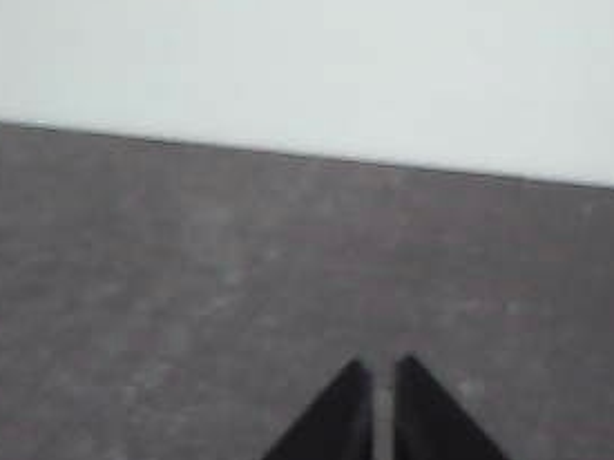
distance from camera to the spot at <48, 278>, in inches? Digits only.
24.1
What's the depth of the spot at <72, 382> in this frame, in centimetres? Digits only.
51.8
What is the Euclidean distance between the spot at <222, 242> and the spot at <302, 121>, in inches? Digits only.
6.3
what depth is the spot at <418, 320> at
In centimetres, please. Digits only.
56.8
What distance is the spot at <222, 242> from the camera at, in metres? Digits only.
0.653
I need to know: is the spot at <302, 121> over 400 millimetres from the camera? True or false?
True
